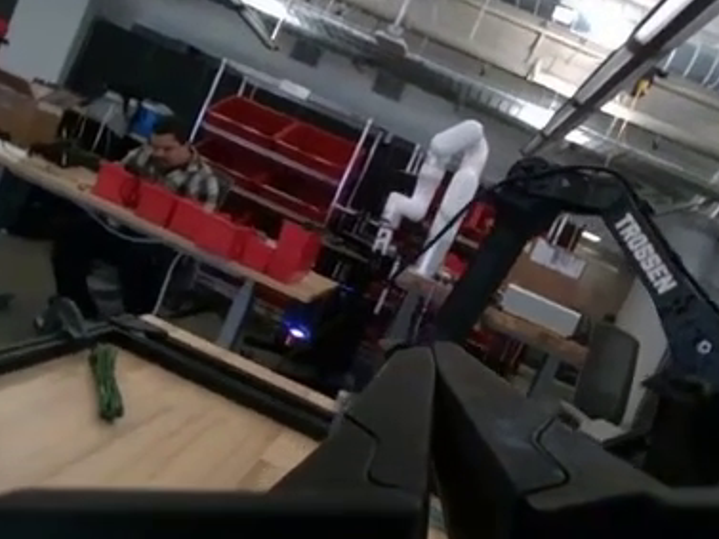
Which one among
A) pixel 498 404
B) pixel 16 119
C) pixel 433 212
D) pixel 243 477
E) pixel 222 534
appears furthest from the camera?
pixel 16 119

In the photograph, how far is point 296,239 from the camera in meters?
2.35

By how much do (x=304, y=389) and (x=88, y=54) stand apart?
481.9cm

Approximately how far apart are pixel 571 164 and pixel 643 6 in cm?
319.7

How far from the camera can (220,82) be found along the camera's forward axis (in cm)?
489.6

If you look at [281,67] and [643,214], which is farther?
[281,67]

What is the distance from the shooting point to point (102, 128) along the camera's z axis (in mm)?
3859

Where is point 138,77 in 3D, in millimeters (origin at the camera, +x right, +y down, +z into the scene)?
(-1721, -1502, 4853)

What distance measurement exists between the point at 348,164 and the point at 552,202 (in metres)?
3.41

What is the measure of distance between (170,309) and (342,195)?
1363mm

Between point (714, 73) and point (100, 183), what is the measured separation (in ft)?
9.49

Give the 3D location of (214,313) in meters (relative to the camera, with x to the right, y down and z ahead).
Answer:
(-0.815, 0.248, 3.517)

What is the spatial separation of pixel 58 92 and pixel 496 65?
9.099ft

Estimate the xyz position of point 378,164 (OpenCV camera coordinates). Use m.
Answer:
(0.129, -0.690, 4.071)

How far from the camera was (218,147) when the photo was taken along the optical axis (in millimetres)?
4053

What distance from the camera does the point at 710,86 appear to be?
3032 mm

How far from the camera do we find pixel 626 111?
4246mm

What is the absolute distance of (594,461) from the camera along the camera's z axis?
6.4 centimetres

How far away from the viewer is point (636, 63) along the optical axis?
3158 millimetres

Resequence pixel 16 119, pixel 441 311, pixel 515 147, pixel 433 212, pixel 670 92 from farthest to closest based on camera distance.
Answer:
pixel 515 147 → pixel 670 92 → pixel 16 119 → pixel 433 212 → pixel 441 311

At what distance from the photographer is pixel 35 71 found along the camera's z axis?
4.87 metres

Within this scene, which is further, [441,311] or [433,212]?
[433,212]

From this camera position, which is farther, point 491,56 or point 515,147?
point 515,147
